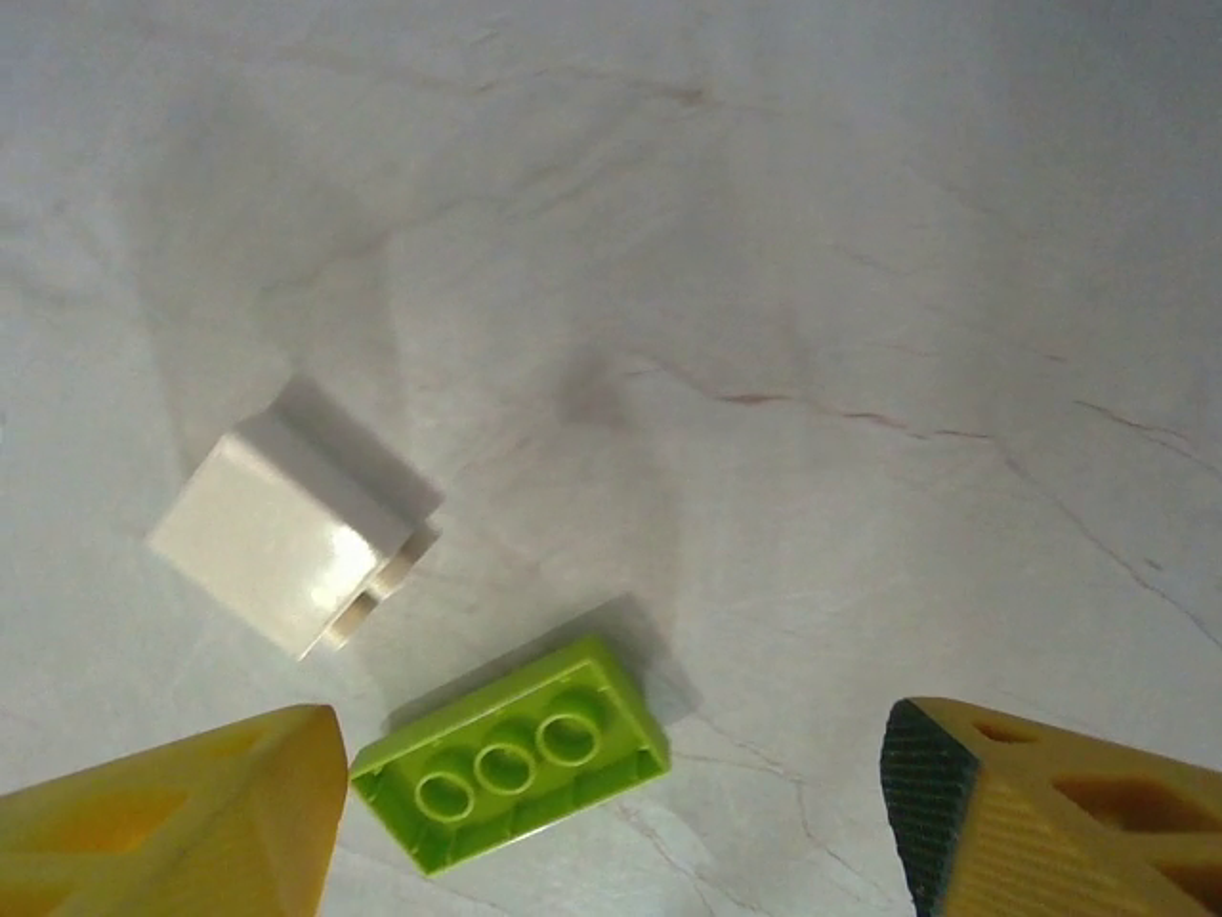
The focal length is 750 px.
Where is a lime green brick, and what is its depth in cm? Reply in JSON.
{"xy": [558, 736], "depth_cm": 15.8}
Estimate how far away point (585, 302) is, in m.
0.140
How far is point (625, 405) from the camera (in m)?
0.145
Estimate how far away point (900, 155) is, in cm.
12.8
